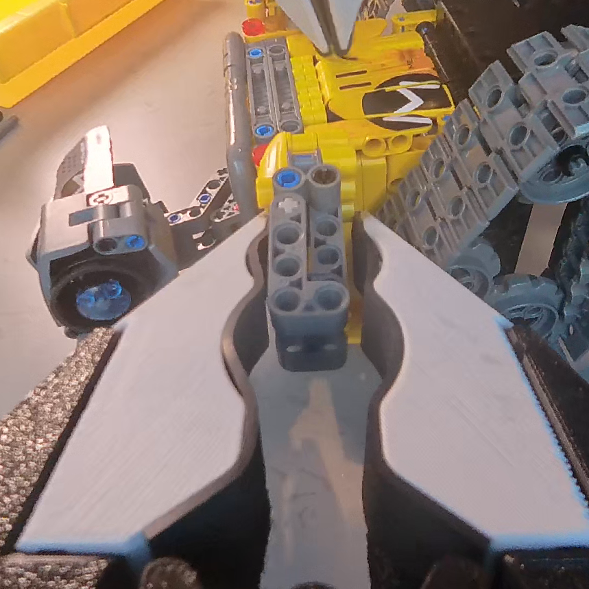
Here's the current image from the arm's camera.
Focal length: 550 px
the grey motor block seen at (96,254)-point (223,199) closer to camera: the grey motor block seen at (96,254)
the grey holed beam seen at (306,261) distance to camera: 11.0cm
line length the grey holed beam seen at (306,261) to point (97,273): 8.7cm
